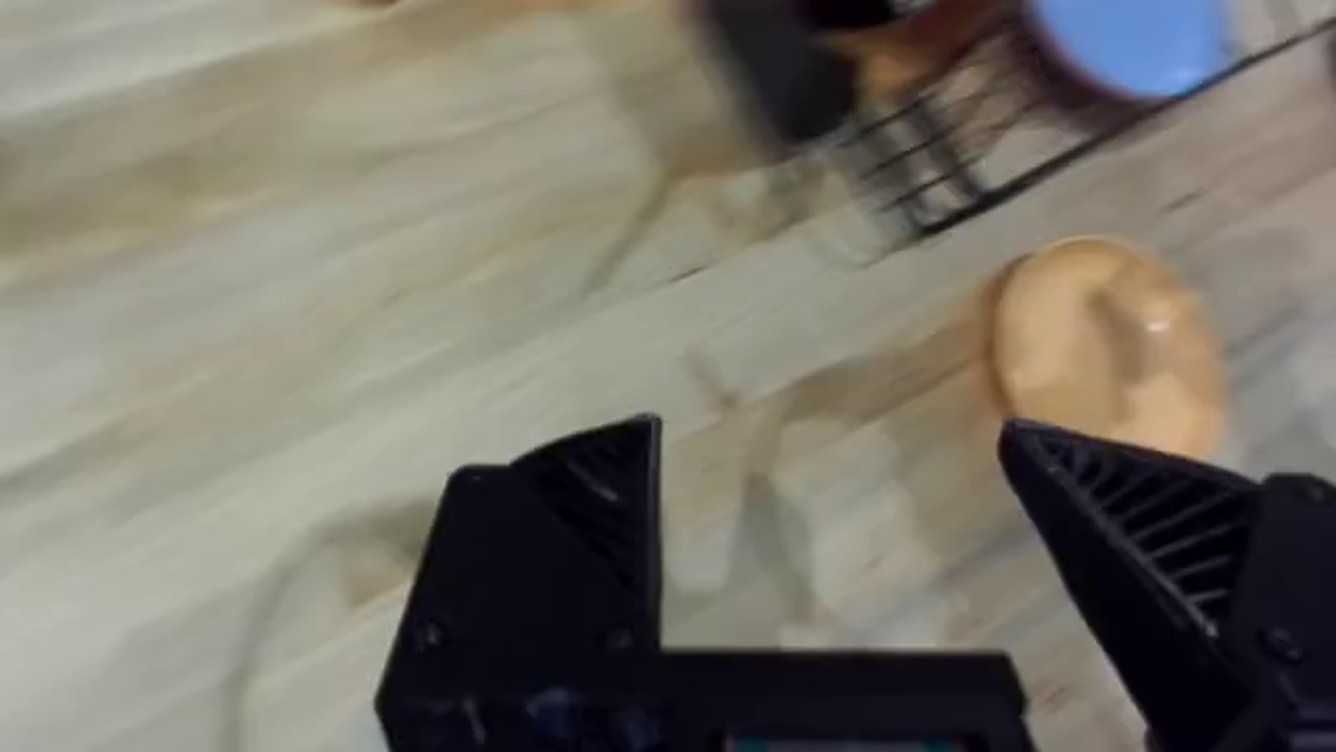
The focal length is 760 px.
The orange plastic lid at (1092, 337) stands 1.8 cm high.
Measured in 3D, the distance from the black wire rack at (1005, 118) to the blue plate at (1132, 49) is 12.0 cm.
